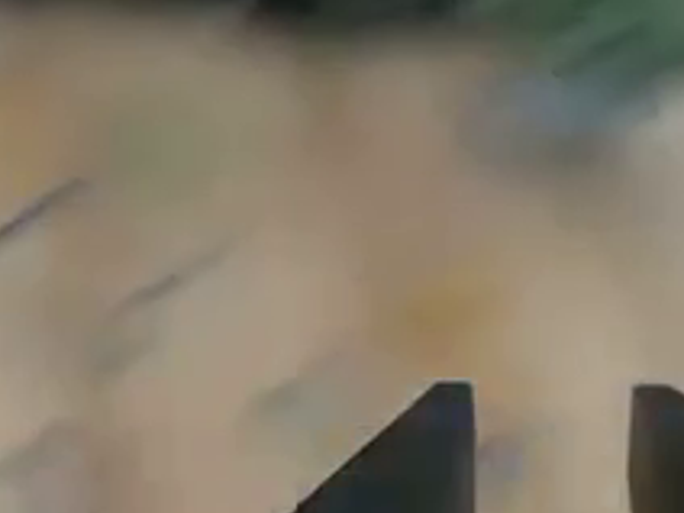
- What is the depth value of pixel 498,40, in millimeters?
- The depth is 613 mm.
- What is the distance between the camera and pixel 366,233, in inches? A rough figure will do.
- It's 22 in away.
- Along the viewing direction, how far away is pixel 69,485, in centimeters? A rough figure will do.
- 41 cm or so.
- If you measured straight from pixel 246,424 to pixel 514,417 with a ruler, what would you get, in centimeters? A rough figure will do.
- The distance is about 12 cm.
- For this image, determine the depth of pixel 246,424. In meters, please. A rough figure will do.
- Approximately 0.45 m.
